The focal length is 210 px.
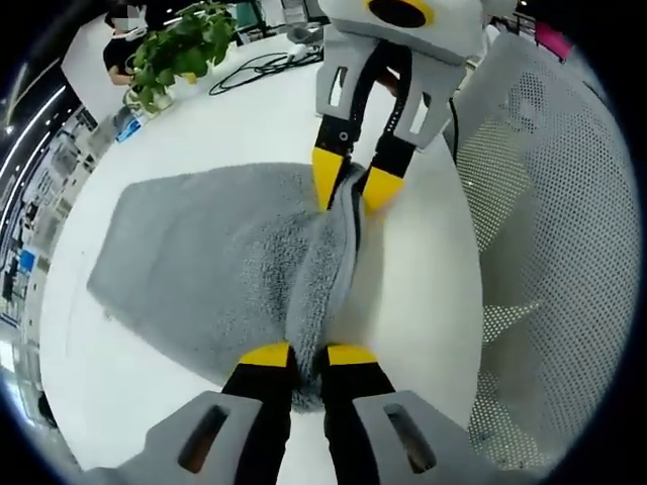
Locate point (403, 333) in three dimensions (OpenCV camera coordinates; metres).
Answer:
(0.054, 0.055, 0.117)

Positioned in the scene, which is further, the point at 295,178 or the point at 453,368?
the point at 295,178

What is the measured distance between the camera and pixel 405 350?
11.2 centimetres

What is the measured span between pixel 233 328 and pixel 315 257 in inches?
2.81

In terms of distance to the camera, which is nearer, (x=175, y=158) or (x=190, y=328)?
(x=190, y=328)

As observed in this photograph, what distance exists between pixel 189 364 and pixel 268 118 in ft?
0.972

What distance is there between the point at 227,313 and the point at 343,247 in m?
0.087

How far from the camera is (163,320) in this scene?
131 millimetres

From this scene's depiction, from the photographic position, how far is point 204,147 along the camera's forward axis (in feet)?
0.835

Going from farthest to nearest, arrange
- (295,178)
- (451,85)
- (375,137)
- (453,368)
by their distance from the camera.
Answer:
(375,137) > (295,178) > (453,368) > (451,85)

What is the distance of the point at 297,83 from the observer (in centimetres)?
30.8

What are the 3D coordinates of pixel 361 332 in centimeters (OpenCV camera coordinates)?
(2.7, 5.4, 12.3)

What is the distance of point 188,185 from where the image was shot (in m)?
0.201

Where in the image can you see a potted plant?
(183, 45)

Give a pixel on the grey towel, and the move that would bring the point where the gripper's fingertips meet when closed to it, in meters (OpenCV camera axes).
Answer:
(201,263), offset (-0.088, -0.037, 0.027)

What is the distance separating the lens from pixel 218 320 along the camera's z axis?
0.127m

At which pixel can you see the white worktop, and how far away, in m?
[242,122], 0.264 m

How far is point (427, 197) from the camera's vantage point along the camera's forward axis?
15.8cm

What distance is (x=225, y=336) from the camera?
0.121 meters

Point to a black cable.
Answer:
(252,77)

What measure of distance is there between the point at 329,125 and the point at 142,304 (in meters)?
0.213
